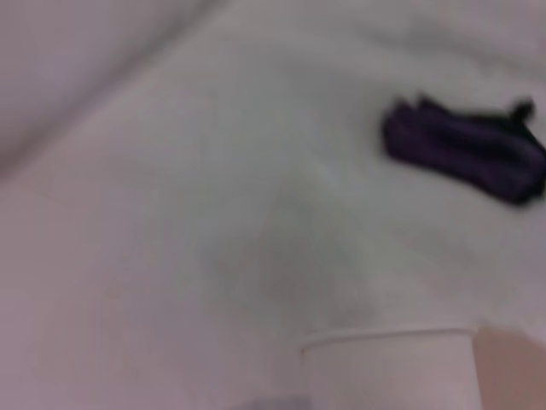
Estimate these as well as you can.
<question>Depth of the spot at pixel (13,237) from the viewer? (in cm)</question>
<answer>Its depth is about 33.6 cm.</answer>
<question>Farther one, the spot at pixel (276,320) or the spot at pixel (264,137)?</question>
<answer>I think the spot at pixel (264,137).</answer>
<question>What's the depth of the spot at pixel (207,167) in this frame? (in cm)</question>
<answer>It's about 39.1 cm away.</answer>
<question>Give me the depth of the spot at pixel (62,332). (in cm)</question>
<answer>Around 29.6 cm.</answer>
